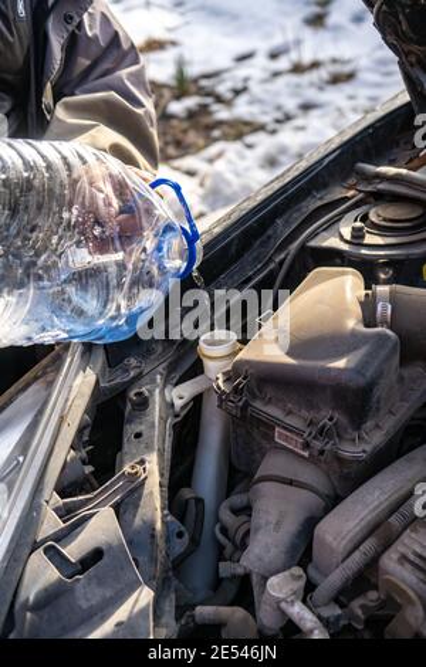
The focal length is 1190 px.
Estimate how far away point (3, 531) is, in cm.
135.7
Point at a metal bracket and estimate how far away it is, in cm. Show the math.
Location: (104, 493)
Opposite edges: (58, 517), (146, 470)
Size in pixels = sqrt((146 - 58)^2 + (517 - 470)^2) = 100 px
Actual size: about 11.8 cm
Distance from the camera = focal length * actual size / size in pixels = 1190 * 11.8 / 100 = 140.4 cm
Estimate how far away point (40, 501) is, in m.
1.39
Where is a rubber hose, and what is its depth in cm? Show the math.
Location: (364, 555)
Opposite edges: (313, 606), (415, 503)
Size in pixels = sqrt((415 - 313)^2 + (606 - 503)^2) = 145 px
Actual size: about 16.3 cm
Distance from the camera = focal length * actual size / size in pixels = 1190 * 16.3 / 145 = 133.8 cm
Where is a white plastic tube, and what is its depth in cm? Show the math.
Location: (209, 464)
Opposite edges: (198, 601), (220, 331)
Size in pixels = sqrt((220 - 198)^2 + (601 - 331)^2) = 271 px
Actual size: about 36.1 cm
Distance from the camera = focal length * actual size / size in pixels = 1190 * 36.1 / 271 = 158.5 cm
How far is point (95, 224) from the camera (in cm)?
170.5
